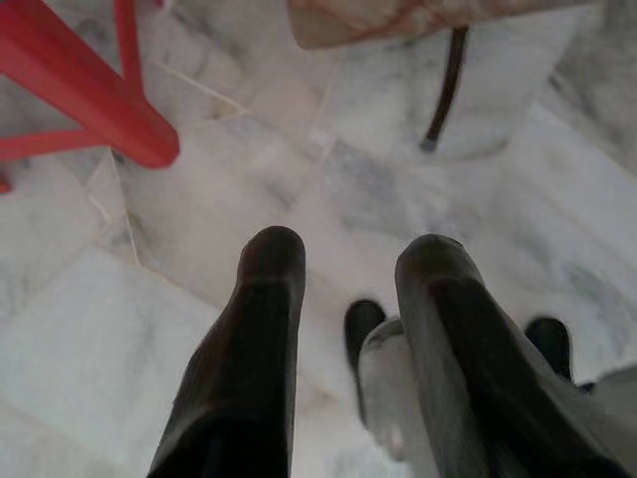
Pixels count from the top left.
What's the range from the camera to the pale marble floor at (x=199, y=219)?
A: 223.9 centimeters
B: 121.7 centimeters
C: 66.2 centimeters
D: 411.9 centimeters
C
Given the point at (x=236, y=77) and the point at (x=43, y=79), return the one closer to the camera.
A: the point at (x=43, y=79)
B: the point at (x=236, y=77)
A
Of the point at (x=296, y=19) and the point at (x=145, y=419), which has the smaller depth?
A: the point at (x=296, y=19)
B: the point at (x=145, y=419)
A
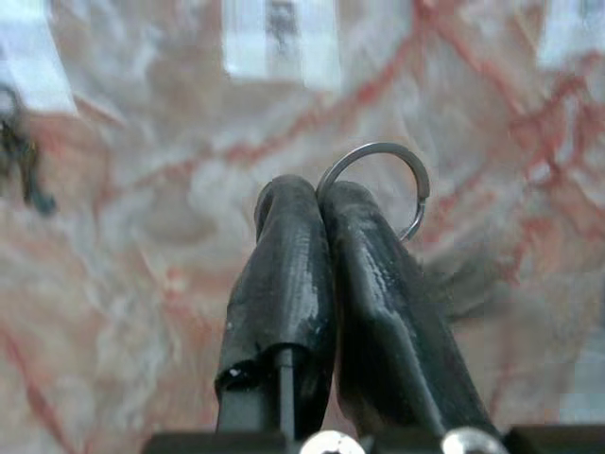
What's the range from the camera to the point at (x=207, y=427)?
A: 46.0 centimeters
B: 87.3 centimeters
A
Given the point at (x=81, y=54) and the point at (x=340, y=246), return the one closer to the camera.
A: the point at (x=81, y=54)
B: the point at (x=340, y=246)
B
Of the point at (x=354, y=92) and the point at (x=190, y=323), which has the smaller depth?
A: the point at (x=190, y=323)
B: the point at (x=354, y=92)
B
